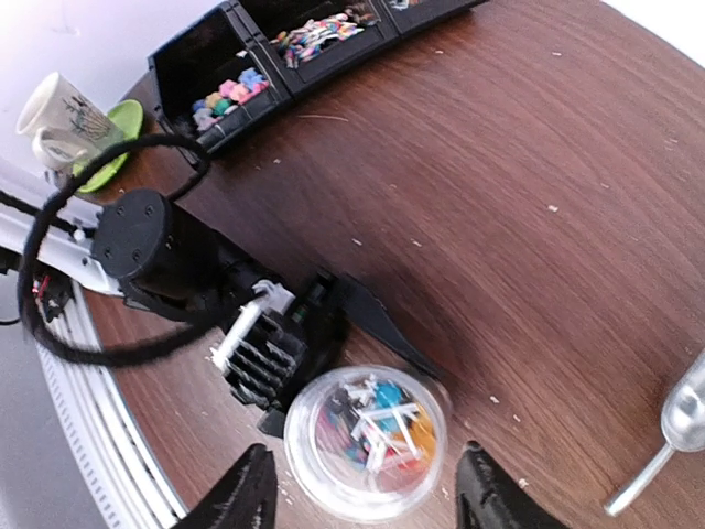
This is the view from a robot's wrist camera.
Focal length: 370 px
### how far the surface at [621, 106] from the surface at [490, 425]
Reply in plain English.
In the real scene, the surface at [621, 106] and the surface at [490, 425] are separated by 12.0 inches, point to point.

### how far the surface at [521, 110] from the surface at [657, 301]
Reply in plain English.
In the real scene, the surface at [521, 110] and the surface at [657, 301] are separated by 7.8 inches, point to point.

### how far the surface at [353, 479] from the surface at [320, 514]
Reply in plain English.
In the real scene, the surface at [353, 479] and the surface at [320, 514] are separated by 5.6 inches, point to point.

